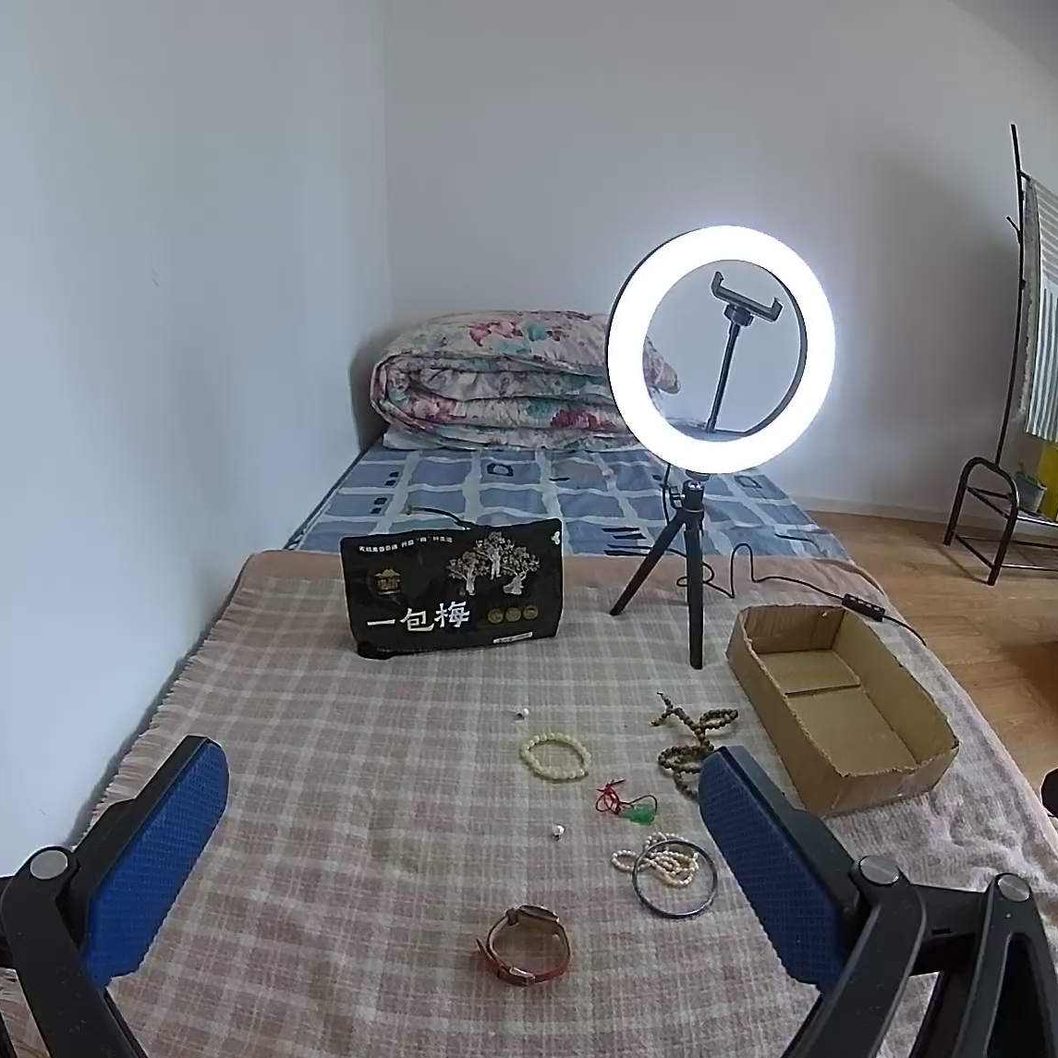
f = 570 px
Looking at the black snack bag and the checked blanket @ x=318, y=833, the camera sits closer to the checked blanket.
The physical length of the black snack bag comes to roughly 23.6 cm.
The photo places the red-strap watch at a depth of 33.6 cm.
The distance of the black snack bag @ x=454, y=597 from the checked blanket is about 29.0 cm.
